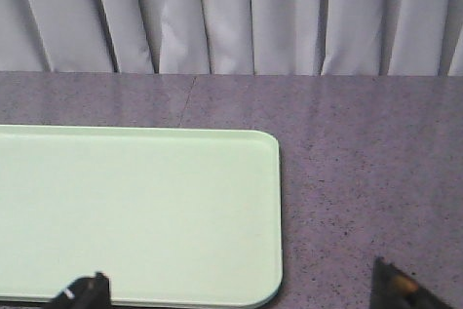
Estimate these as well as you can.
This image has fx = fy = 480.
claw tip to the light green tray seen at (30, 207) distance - 40 centimetres
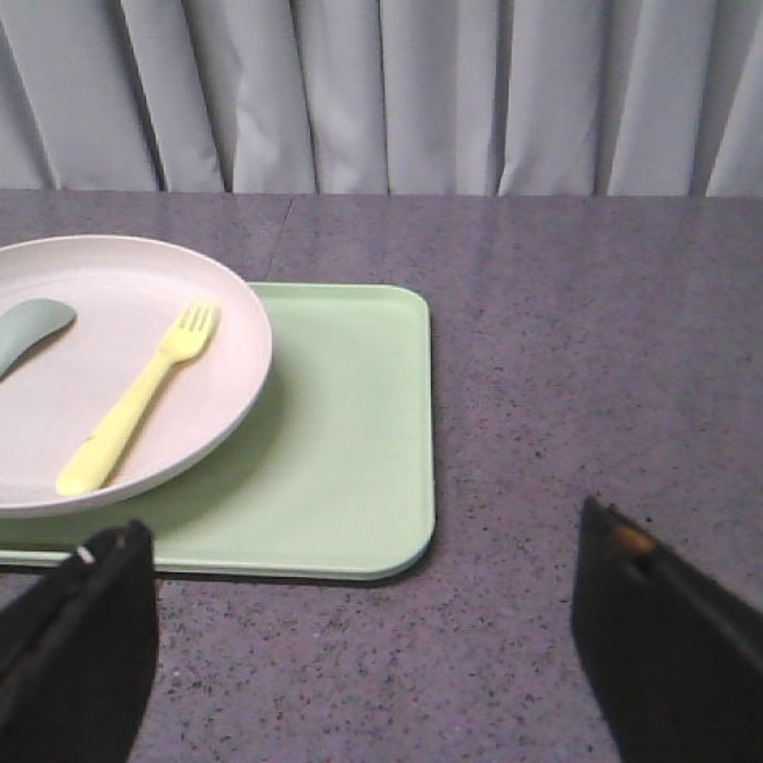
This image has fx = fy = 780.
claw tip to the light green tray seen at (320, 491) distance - 30 centimetres
